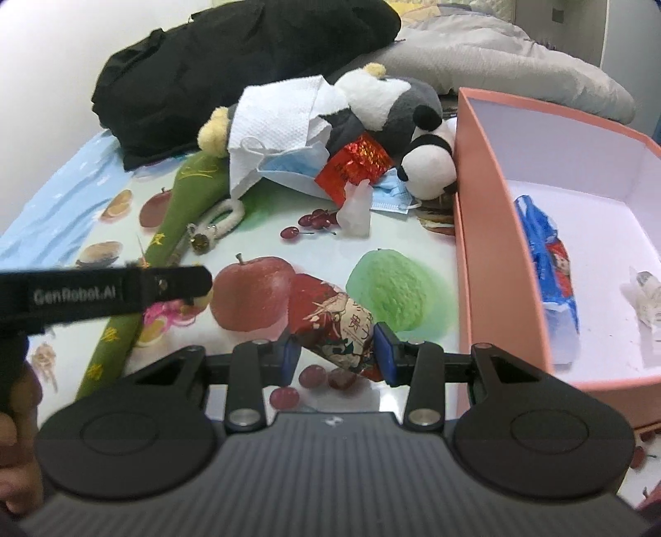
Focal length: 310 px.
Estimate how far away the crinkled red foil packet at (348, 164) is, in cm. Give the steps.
Physical size ≈ 4.3 cm
Edges: (337, 152), (363, 180)
Size in pixels = √((363 − 337)² + (180 − 152)²) = 38 px
Depth = focal length × physical size / size in pixels = 310 × 4.3 / 38 = 35.1 cm
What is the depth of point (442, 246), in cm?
29.1
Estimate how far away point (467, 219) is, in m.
0.247
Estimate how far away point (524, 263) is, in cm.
11.2
